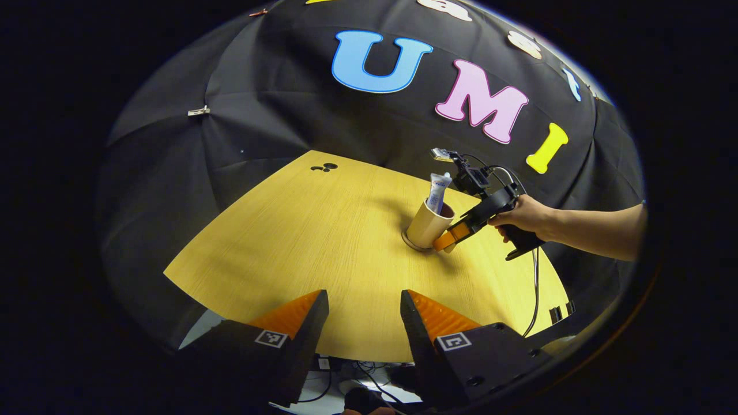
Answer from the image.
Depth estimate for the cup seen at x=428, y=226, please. 0.370 m
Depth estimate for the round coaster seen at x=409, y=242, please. 0.408 m
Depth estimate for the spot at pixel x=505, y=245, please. 0.512 m
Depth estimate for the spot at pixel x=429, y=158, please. 0.709 m
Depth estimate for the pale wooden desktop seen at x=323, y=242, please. 0.348 m
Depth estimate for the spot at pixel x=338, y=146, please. 0.725 m
